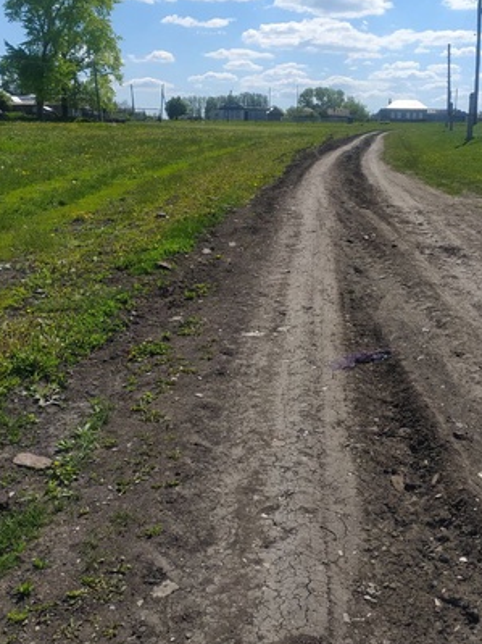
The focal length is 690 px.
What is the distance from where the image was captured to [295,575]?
3718 mm

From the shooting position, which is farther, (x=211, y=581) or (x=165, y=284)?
(x=165, y=284)

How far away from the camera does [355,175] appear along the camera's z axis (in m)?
22.3

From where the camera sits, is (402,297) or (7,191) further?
(7,191)

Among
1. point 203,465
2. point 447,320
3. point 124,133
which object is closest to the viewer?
point 203,465

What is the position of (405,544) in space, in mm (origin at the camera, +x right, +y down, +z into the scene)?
(942, 1265, 3976)

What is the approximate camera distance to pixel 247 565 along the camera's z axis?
150 inches

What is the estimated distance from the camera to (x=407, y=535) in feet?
13.3

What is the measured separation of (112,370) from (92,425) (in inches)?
44.9

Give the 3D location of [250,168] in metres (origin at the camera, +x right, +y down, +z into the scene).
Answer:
(0.34, -5.35, 23.74)

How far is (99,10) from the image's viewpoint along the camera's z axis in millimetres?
76160

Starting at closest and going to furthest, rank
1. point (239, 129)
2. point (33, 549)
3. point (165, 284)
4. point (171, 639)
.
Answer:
point (171, 639), point (33, 549), point (165, 284), point (239, 129)

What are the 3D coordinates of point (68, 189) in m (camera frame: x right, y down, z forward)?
(-4.18, -3.23, 16.83)

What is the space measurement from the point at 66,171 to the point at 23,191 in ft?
13.3

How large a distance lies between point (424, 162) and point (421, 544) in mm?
26170

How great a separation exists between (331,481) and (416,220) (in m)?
10.2

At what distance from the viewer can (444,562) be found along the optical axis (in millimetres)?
3804

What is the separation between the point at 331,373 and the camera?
6291mm

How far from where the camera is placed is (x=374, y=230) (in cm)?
1283

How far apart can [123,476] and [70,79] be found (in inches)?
2926

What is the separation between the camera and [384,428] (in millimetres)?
5325

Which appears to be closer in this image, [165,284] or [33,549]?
[33,549]

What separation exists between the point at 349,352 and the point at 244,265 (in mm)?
3771
